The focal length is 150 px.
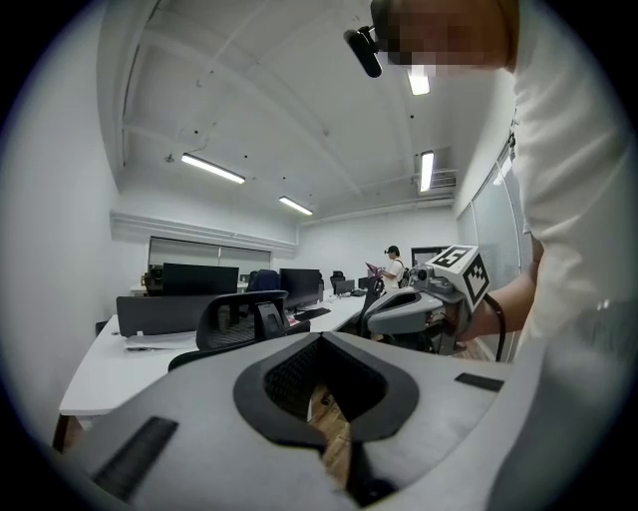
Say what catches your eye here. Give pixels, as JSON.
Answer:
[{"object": "chair", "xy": [238, 319]}]

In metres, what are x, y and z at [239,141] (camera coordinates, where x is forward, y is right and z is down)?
(2.439, -1.672, -2.347)

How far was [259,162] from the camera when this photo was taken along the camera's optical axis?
3.148 meters

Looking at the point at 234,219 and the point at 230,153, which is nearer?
the point at 230,153

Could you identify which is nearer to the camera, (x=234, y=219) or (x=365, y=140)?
(x=365, y=140)

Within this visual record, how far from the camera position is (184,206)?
3.100 m

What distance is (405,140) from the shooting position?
2408 mm

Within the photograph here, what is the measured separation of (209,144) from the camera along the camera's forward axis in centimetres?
231.8

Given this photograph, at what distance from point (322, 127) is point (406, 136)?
1672mm

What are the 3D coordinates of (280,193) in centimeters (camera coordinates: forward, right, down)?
(459.6, -131.1, -201.5)

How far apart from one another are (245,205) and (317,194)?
2447 millimetres

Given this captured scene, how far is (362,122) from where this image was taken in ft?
7.008

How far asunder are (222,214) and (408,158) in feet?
17.269

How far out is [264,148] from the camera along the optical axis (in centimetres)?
274.0

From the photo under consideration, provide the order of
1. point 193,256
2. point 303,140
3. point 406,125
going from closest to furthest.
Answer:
point 406,125 < point 303,140 < point 193,256

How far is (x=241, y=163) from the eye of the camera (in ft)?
10.125

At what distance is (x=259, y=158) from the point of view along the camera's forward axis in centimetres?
301.7

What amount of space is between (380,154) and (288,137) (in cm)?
204.1
